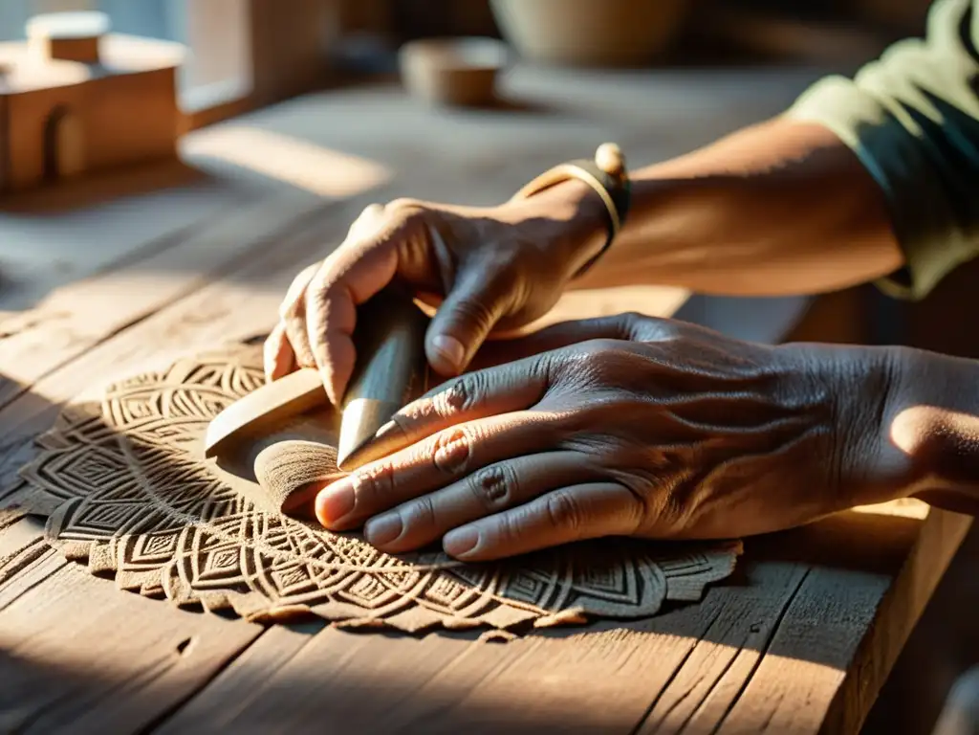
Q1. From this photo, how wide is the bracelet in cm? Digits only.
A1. 5.3

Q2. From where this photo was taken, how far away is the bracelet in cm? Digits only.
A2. 74.2

